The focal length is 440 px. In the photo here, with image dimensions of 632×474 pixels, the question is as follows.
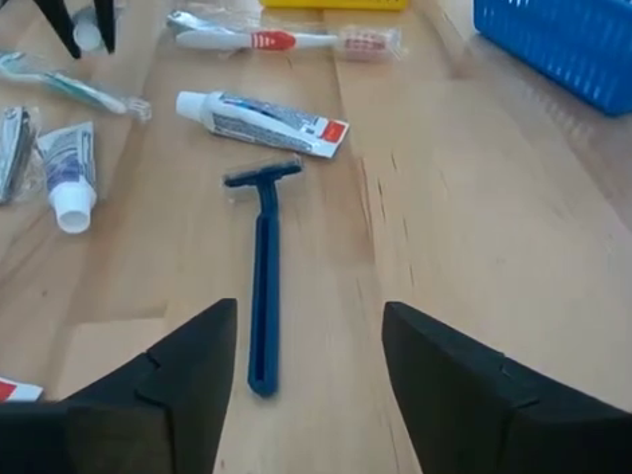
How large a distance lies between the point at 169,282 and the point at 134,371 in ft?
0.440

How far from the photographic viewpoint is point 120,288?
193 millimetres

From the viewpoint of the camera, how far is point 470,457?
2.73 inches

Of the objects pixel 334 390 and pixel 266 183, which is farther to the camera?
pixel 266 183

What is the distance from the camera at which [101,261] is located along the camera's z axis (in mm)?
204

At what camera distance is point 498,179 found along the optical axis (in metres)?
0.227

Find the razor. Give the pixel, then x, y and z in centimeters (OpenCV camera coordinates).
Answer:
(262, 279), at (-2.3, 1.8, 18.5)

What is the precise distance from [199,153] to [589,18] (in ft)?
0.716

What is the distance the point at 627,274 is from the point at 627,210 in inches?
1.51

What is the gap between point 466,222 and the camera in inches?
8.24

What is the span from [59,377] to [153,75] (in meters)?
0.233

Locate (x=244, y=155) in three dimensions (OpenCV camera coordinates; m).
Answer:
(-0.042, -0.047, 0.249)

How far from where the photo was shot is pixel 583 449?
0.158 ft

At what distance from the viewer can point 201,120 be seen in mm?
259

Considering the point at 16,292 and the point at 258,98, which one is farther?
the point at 258,98

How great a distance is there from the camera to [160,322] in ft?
0.592

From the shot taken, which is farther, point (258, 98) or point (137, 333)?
point (258, 98)

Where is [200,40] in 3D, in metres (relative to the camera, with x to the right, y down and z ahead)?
(-0.087, -0.148, 0.322)
